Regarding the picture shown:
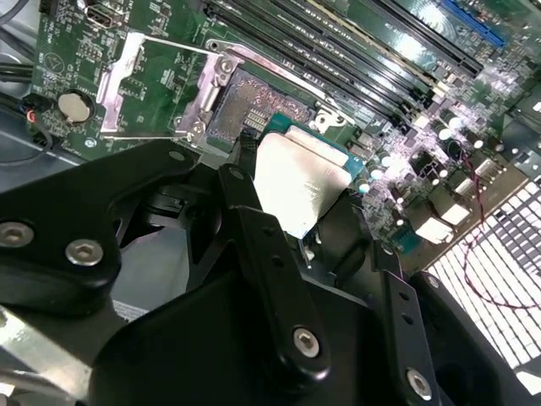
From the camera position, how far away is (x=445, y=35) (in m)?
0.19

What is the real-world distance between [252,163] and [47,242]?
0.08m

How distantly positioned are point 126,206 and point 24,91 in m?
0.22

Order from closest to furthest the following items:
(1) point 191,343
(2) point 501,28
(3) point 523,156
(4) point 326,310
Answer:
(1) point 191,343 < (4) point 326,310 < (2) point 501,28 < (3) point 523,156

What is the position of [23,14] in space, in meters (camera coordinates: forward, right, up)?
(0.208, -0.154, 0.117)

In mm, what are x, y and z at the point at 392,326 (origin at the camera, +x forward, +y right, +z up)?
(78, 29, -29)

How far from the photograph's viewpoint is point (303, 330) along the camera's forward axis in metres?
0.06

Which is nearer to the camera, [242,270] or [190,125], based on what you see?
[242,270]

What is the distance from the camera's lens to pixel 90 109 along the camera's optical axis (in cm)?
22.2

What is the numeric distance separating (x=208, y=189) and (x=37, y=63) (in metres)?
0.19

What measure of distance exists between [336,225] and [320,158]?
0.03 meters

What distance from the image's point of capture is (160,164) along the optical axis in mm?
96

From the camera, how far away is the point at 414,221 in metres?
0.26

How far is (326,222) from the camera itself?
154 millimetres

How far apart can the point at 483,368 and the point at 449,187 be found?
0.19 meters

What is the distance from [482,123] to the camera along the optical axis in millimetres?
227

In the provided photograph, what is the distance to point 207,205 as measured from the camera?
0.11 meters

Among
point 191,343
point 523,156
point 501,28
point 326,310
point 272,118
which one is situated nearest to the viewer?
point 191,343

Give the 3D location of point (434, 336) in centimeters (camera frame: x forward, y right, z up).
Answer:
(9.8, 4.9, -4.0)

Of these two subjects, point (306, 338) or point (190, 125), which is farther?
point (190, 125)

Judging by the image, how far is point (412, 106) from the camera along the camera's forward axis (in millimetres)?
214

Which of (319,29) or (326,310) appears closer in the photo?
(326,310)

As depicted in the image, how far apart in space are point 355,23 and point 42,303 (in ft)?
0.66
